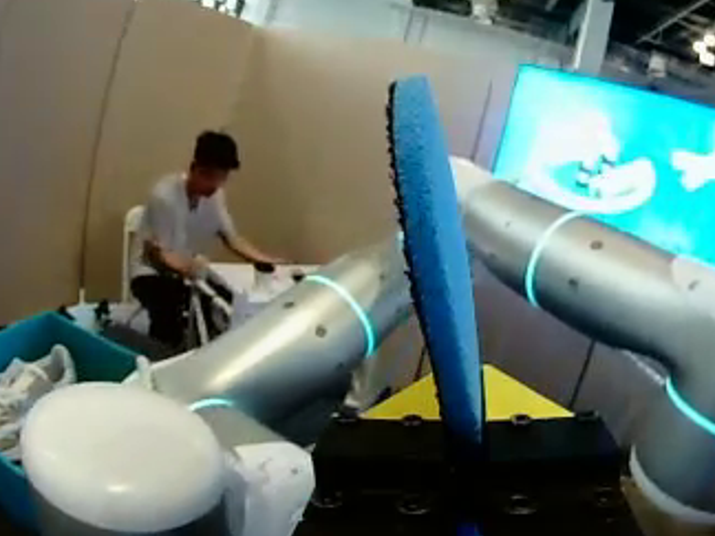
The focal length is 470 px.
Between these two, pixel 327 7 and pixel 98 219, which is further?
pixel 327 7

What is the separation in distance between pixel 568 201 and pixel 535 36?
5.866 metres

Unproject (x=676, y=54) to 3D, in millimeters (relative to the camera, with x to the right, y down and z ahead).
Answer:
(4629, -3101, 5165)

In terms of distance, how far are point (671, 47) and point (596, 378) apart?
19.189 ft

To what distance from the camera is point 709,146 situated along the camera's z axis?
1.324 metres

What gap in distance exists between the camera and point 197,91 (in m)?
2.428

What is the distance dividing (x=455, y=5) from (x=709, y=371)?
7.556 meters

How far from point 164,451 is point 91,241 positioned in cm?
249.5

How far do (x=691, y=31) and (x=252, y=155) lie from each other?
5961 millimetres

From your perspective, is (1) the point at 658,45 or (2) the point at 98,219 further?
(1) the point at 658,45

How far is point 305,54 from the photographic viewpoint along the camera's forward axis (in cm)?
237.8

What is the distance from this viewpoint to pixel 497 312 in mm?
2159

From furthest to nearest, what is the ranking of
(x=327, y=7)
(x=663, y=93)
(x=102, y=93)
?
(x=327, y=7)
(x=102, y=93)
(x=663, y=93)

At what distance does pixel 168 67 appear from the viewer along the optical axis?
2.241 meters

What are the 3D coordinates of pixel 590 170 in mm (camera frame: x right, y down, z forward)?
(881, -359, 1590)

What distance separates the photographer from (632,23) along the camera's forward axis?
4861mm

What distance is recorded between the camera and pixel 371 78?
88.52 inches

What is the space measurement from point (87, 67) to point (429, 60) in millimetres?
1747

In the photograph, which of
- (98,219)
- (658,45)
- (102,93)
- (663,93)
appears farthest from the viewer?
(658,45)

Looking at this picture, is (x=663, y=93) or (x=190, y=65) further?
(x=190, y=65)

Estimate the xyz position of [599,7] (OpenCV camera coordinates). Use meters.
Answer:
(2.916, -3.234, 4.576)

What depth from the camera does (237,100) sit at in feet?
8.540

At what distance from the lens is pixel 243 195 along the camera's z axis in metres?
2.647
